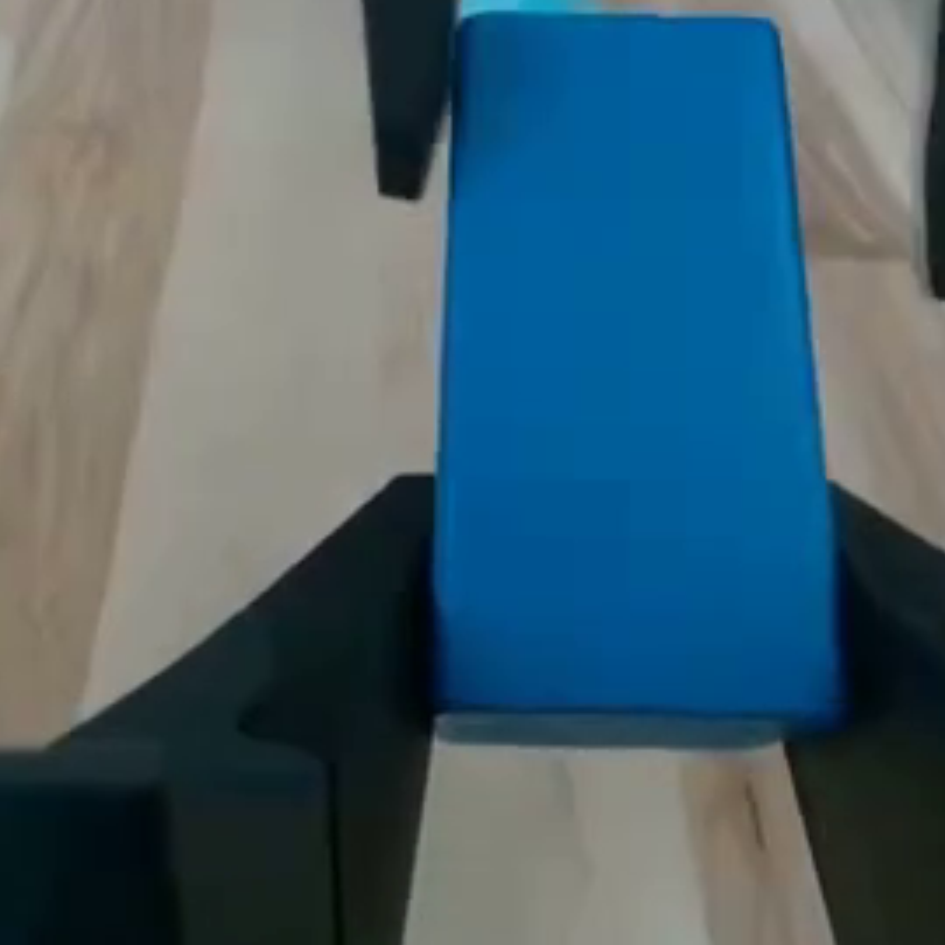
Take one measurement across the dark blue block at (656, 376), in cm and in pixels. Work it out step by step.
Actual size ≈ 2.9 cm
Edges: (442, 376), (810, 376)
Apparent size = 810 - 442 = 368 px
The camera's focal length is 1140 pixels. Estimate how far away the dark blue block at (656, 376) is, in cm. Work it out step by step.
Depth = focal length · actual size / apparent size = 1140 · 2.9 / 368 = 9.0 cm
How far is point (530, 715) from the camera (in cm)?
8.0
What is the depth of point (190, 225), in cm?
24.7
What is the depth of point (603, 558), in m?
0.08
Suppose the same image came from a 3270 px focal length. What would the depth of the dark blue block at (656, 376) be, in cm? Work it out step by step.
Depth = focal length · actual size / apparent size = 3270 · 2.9 / 368 = 25.8 cm
